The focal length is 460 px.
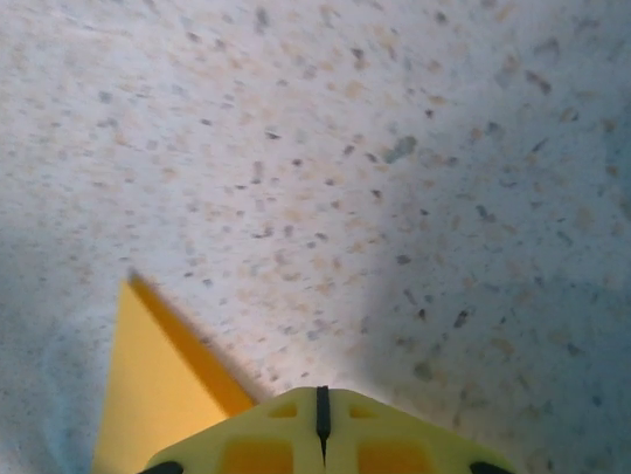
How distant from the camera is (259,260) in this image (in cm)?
11.6

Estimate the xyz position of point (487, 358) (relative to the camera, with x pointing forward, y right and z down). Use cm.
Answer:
(8.3, 3.2, 2.2)

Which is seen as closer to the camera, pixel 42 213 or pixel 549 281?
pixel 549 281

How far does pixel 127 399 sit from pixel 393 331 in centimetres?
11.5

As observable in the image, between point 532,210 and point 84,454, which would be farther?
point 84,454

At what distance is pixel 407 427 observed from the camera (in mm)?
72

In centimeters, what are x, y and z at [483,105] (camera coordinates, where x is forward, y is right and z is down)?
(7.8, 2.9, -2.2)

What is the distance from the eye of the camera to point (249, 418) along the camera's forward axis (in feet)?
0.247

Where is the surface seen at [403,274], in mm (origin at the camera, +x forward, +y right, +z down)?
(92, 18, 7)

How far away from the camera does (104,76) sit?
0.148 metres

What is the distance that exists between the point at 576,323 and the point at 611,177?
0.078ft

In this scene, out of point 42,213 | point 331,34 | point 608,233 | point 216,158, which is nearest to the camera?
point 608,233

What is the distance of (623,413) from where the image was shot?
7.1cm

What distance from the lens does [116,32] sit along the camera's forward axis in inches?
5.54

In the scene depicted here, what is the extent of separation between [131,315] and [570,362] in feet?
0.432

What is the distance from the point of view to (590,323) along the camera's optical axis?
72 millimetres

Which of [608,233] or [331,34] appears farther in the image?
[331,34]

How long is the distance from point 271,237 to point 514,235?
5.7 centimetres

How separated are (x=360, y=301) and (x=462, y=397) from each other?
0.091 ft

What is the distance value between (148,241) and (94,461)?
114 mm

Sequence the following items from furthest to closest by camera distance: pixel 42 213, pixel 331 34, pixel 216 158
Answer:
pixel 42 213
pixel 216 158
pixel 331 34

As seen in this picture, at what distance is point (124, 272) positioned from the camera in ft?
0.515

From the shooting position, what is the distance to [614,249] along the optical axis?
6.9 cm
